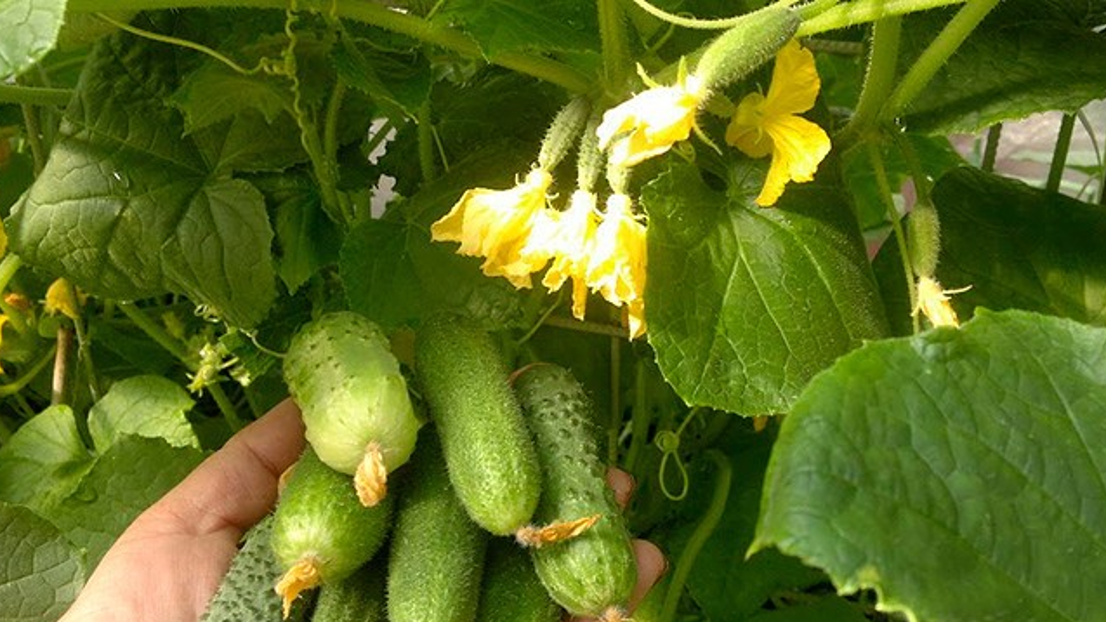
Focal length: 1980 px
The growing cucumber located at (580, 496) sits 595 mm from the camera.
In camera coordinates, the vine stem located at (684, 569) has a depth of 657 mm.
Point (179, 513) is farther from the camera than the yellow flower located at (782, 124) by 97 mm.
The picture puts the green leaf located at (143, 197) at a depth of 636 mm.
